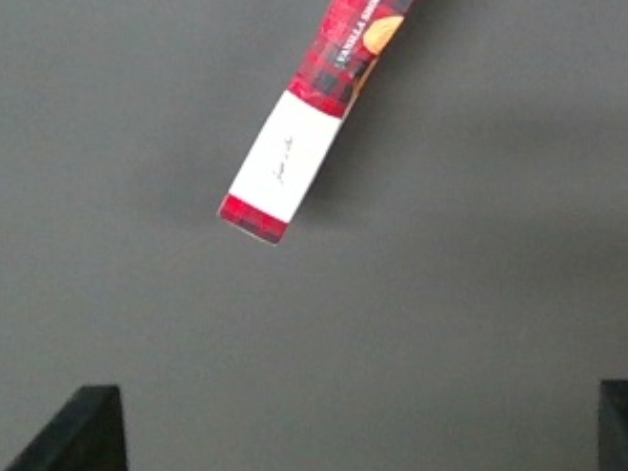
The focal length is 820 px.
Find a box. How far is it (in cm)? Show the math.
Pixel: (335, 74)
Edges: (303, 59), (358, 90)
Size in pixels = √((358 − 303)² + (90 − 59)²) = 63 px
Actual size ≈ 3.7 cm
Depth = focal length × actual size / size in pixels = 820 × 3.7 / 63 = 48.2 cm
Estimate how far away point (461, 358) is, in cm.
60.7
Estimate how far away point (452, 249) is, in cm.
58.6
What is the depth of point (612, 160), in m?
0.572
